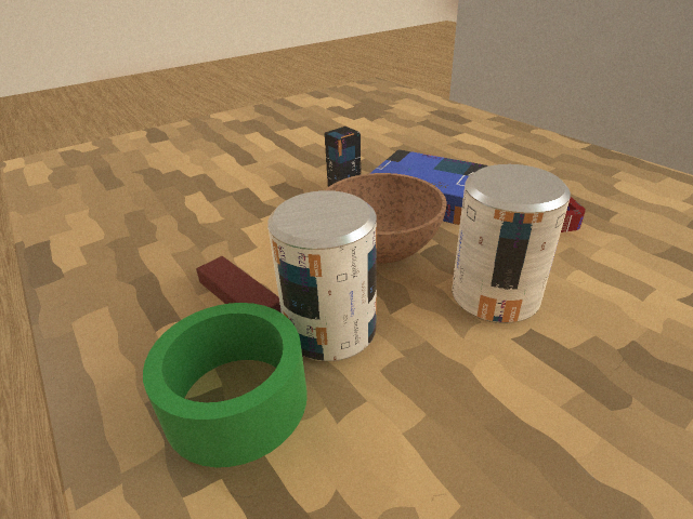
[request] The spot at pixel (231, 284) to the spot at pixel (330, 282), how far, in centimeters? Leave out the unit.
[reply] 13.5
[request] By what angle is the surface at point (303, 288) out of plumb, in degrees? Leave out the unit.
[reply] 0
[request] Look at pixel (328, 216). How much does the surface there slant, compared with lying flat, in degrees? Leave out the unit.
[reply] 0
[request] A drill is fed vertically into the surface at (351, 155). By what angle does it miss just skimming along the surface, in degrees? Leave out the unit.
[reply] 0
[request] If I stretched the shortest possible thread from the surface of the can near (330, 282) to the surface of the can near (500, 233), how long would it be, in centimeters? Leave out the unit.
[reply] 7.3
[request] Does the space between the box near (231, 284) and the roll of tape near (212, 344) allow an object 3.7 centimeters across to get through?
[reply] No
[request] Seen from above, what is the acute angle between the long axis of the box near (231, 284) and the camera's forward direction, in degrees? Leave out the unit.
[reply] 43
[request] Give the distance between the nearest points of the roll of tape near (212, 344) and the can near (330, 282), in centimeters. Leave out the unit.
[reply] 0.7
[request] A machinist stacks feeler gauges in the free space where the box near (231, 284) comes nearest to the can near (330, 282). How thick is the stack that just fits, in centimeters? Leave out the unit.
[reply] 0.7
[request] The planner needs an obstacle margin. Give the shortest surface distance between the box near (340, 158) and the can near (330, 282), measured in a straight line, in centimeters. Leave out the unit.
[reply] 19.0
